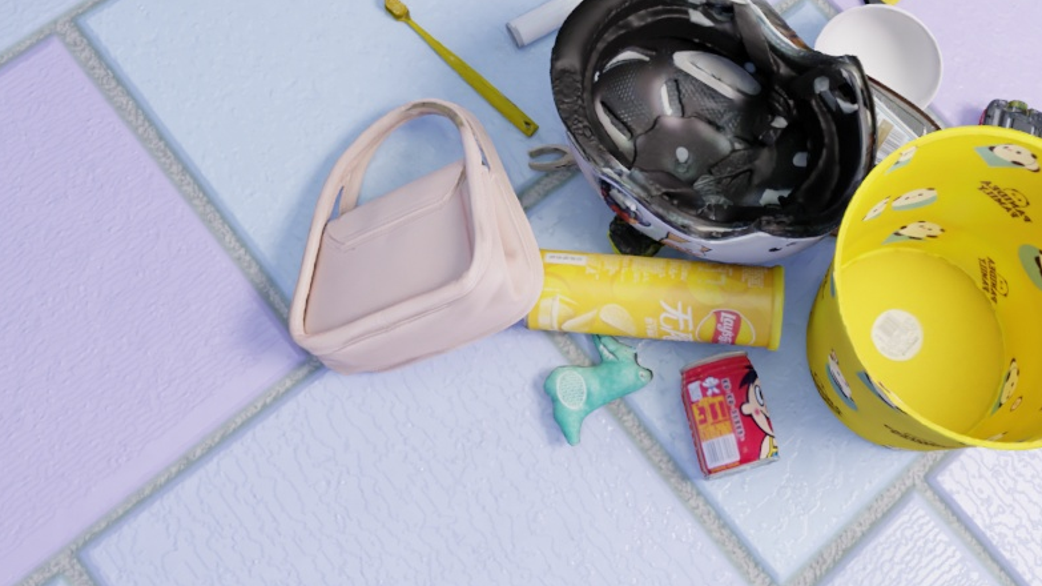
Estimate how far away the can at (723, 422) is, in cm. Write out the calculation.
Opposite edges: (712, 356), (743, 469)
True size across the view ≈ 9.7 cm
Size in pixels = sqrt((743 - 712)^2 + (469 - 356)^2) = 117 px
Focal length ≈ 1220 px
Depth = focal length * true size / size in pixels = 1220 * 9.7 / 117 = 101.1 cm
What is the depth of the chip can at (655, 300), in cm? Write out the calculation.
Opposite edges: (542, 288), (783, 308)
True size across the view ≈ 20.3 cm
Size in pixels = sqrt((783 - 542)^2 + (308 - 288)^2) = 242 px
Depth = focal length * true size / size in pixels = 1220 * 20.3 / 242 = 102.3 cm
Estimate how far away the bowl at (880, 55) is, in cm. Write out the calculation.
Opposite edges: (828, 21), (940, 84)
True size across the view ≈ 11.9 cm
Size in pixels = sqrt((940 - 828)^2 + (84 - 21)^2) = 129 px
Depth = focal length * true size / size in pixels = 1220 * 11.9 / 129 = 112.5 cm
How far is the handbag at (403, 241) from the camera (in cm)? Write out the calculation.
Opposite edges: (410, 102), (410, 363)
True size across the view ≈ 21.7 cm
Size in pixels = 363 - 102 = 261 px
Depth = focal length * true size / size in pixels = 1220 * 21.7 / 261 = 101.4 cm
